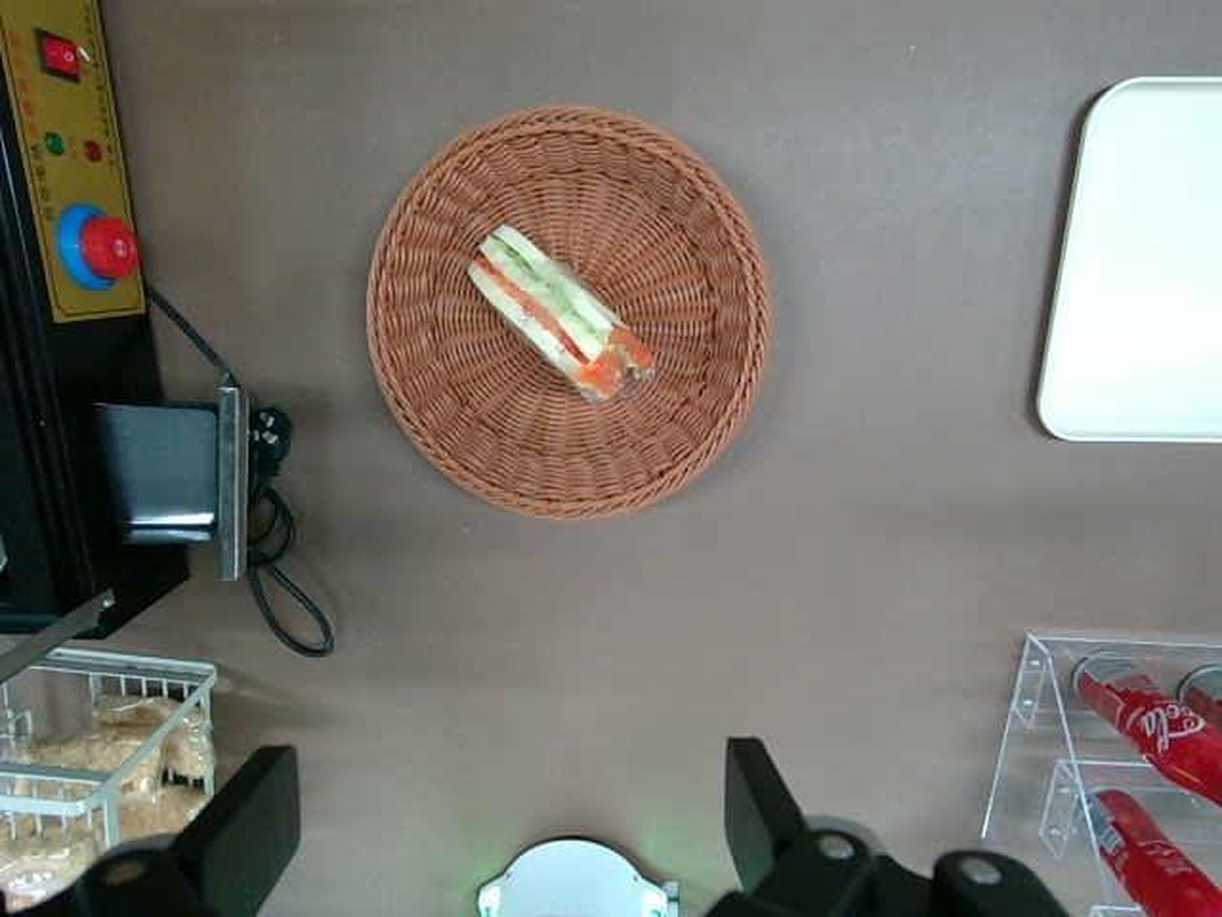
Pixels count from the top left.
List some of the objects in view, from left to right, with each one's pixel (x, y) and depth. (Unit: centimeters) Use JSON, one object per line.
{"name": "white wire basket", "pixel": [63, 682], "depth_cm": 66.8}
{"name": "packaged bread", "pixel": [107, 747], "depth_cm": 59.7}
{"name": "packaged bread", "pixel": [170, 809], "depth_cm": 62.3}
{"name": "packaged bread", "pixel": [189, 751], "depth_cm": 62.9}
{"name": "wrapped sandwich", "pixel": [537, 295], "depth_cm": 53.2}
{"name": "round wicker basket", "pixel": [629, 205], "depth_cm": 55.1}
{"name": "clear acrylic rack", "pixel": [1054, 751], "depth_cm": 66.7}
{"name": "white tray", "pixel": [1135, 352], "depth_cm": 58.2}
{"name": "red soda bottle", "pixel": [1152, 870], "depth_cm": 53.6}
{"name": "red soda bottle", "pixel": [1177, 740], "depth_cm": 54.0}

